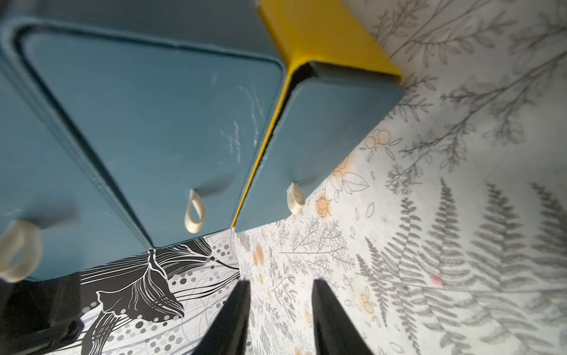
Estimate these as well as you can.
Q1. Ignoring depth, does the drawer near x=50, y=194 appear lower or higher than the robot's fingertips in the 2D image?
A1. In the 2D image, the drawer near x=50, y=194 appears higher than the robot's fingertips.

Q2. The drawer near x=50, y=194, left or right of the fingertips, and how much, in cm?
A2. Around 10.0 cm to the left.

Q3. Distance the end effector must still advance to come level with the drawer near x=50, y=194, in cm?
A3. 1.0 cm.

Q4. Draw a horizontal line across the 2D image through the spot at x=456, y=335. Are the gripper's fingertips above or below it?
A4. In the 2D image, the gripper's fingertips are above the spot at x=456, y=335.

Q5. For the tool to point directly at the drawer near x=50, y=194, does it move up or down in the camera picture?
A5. Up from the camera's view.

